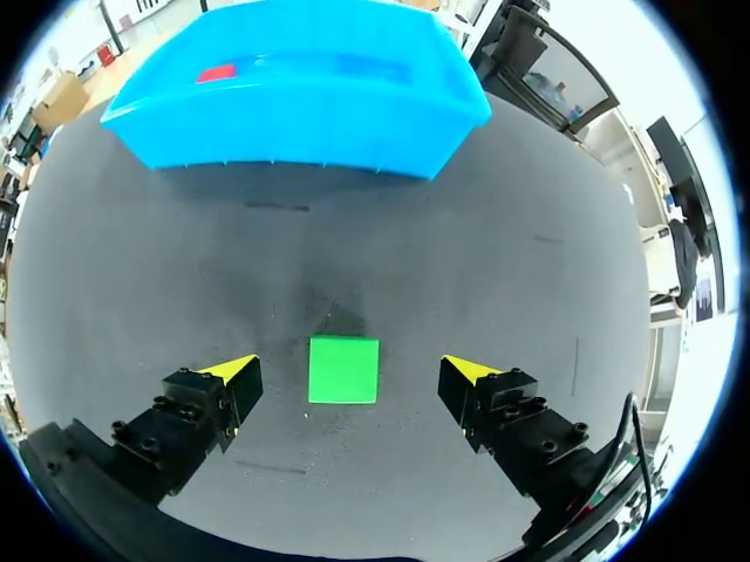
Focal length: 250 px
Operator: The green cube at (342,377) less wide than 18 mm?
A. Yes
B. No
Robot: B.
